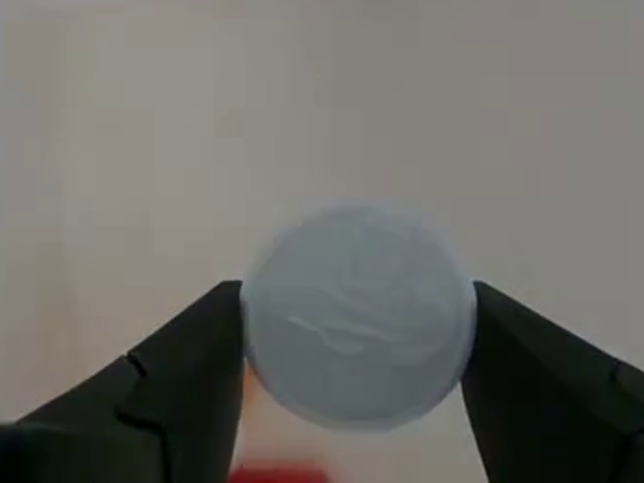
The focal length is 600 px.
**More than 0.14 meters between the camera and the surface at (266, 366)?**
no

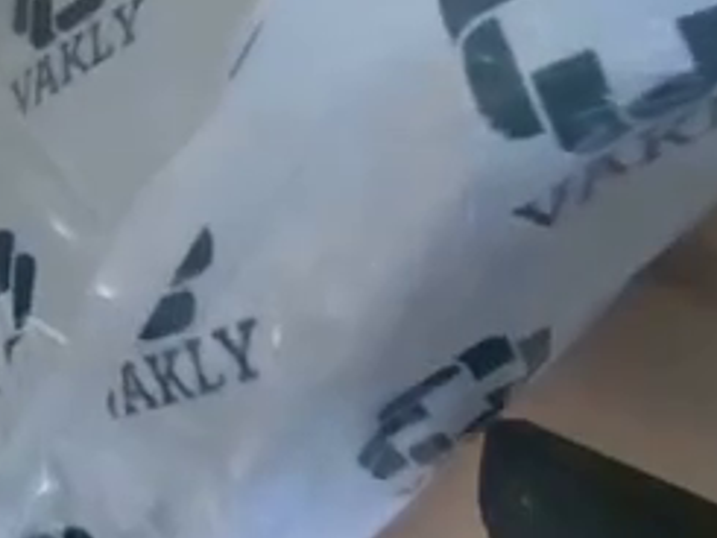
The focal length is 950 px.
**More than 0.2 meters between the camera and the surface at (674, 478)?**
no

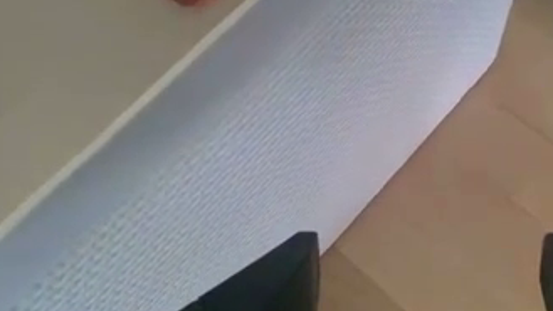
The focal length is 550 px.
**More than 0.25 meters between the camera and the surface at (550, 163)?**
yes

